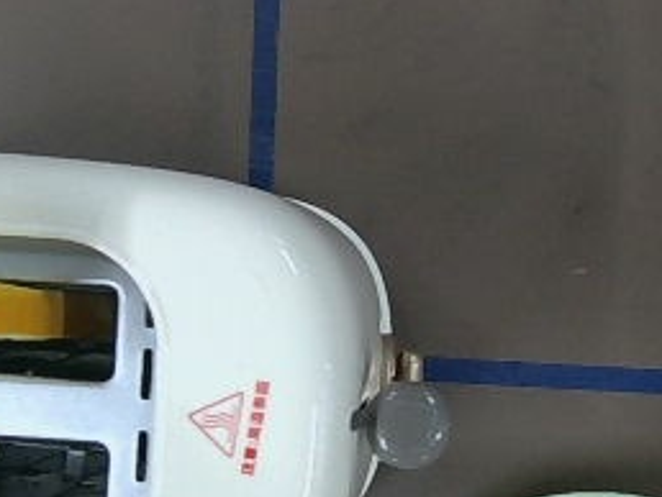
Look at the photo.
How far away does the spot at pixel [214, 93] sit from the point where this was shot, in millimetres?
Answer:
About 476 millimetres
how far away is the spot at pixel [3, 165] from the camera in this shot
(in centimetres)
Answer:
About 32.5 centimetres
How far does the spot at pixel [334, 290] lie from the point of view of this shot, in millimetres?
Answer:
About 324 millimetres
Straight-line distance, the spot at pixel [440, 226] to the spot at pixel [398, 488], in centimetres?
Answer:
About 10.7 centimetres
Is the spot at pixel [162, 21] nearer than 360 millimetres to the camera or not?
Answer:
No
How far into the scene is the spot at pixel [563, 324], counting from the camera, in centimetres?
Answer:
About 46.8 centimetres
